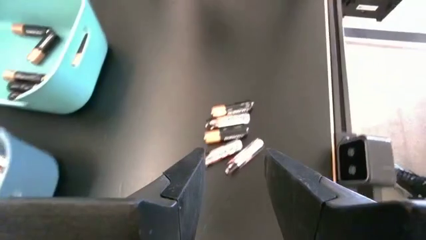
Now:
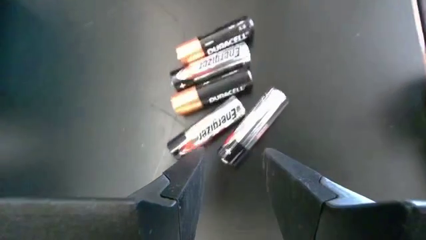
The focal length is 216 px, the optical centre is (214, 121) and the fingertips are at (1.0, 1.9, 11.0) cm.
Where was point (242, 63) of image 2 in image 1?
[244, 123]
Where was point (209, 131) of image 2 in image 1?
[221, 154]
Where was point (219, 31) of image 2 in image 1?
[236, 104]
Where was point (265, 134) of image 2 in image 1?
[250, 161]
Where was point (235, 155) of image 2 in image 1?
[233, 168]
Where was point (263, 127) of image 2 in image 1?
[249, 157]
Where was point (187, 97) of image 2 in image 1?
[213, 134]
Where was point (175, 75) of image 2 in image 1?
[209, 121]
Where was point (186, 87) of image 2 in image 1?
[214, 128]
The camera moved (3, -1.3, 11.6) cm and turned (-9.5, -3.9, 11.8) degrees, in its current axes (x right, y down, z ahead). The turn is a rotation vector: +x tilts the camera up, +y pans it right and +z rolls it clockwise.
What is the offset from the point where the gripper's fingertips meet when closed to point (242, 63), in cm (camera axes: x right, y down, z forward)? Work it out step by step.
Same point in image 1: (244, 123)
Lens distortion: small
Corrected for the turn = (244, 123) rotated by (9.5, 3.9, -11.8) degrees = (256, 79)
Disparity in y = 79 − 63 = 16 px
Pixels from centre = 79 − 121 = -42 px
Depth = (focal length × move down − pixels from centre × move ahead) ÷ disparity = (216 × (-1.3) − (-42) × 11.6) ÷ 16 = (-280.8 − (-487.2)) ÷ 16 = 206.4 ÷ 16 = 12.9 cm
Right of the camera = (x − centre x) × depth ÷ focal length = (242 − 214) × 12.9 ÷ 216 = 1.7 cm
Down from the camera = (y − centre y) × depth ÷ focal length = (63 − 121) × 12.9 ÷ 216 = -3.5 cm
Offset = (right, down, depth) − fingertips = (1.7, -3.5, 12.9) − (1.0, 1.9, 11.0) = (0.7, -5.4, 1.9) cm
Between the fingers? no
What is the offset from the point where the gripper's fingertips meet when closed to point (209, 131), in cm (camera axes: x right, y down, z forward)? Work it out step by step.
Same point in image 1: (221, 154)
Lens distortion: small
Corrected for the turn = (221, 154) rotated by (9.5, 3.9, -11.8) degrees = (238, 115)
Disparity in x = 238 − 209 = 29 px
Pixels from centre = 238 − 214 = 24 px
Depth = (focal length × move right − pixels from centre × move ahead) ÷ disparity = (216 × 3 − 24 × 11.6) ÷ 29 = (648 − 278.4) ÷ 29 = 369.6 ÷ 29 = 12.7 cm
Right of the camera = (x − centre x) × depth ÷ focal length = (209 − 214) × 12.7 ÷ 216 = -0.3 cm
Down from the camera = (y − centre y) × depth ÷ focal length = (131 − 121) × 12.7 ÷ 216 = 0.6 cm
Offset = (right, down, depth) − fingertips = (-0.3, 0.6, 12.7) − (1.0, 1.9, 11.0) = (-1.3, -1.3, 1.7) cm
Between the fingers? no
